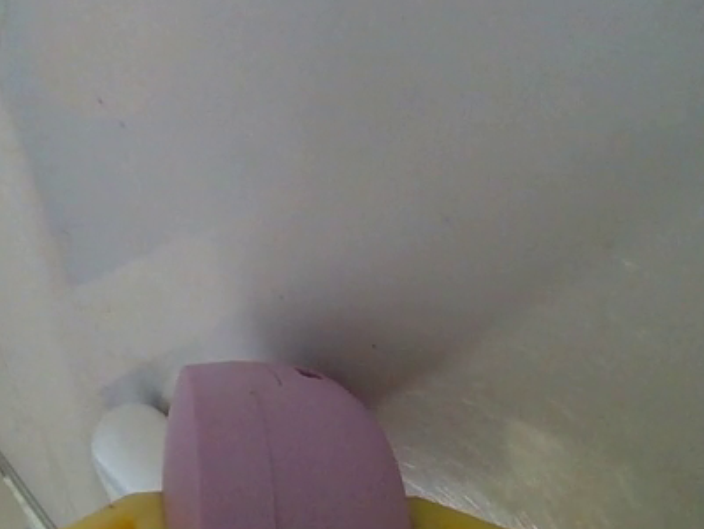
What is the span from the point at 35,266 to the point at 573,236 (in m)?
0.200

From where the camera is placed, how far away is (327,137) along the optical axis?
0.287ft

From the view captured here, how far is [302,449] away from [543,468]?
0.029 meters

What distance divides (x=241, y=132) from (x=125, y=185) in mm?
49

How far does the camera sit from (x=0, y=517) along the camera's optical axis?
26.69 inches

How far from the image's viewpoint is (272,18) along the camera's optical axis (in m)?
0.086

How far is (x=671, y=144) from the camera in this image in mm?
58

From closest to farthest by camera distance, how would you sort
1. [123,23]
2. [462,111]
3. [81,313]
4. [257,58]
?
[462,111] < [257,58] < [123,23] < [81,313]

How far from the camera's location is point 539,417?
3.17 inches

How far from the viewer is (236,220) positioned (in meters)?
0.112

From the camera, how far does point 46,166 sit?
6.75 inches

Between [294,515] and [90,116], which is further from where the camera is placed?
[90,116]

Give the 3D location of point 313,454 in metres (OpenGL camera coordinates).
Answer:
(-0.004, -0.021, -0.076)

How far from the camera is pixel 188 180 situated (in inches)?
4.66

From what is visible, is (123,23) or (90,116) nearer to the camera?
(123,23)

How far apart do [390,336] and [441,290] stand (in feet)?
0.045

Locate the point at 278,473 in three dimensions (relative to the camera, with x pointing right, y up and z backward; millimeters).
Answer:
(-8, -23, -73)

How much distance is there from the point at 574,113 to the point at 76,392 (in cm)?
23.8

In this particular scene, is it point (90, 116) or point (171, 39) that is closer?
point (171, 39)

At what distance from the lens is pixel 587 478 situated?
3.12 inches

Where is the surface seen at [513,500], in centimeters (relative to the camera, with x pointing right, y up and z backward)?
(2.1, -3.0, -9.0)

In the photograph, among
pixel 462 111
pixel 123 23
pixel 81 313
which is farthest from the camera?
pixel 81 313
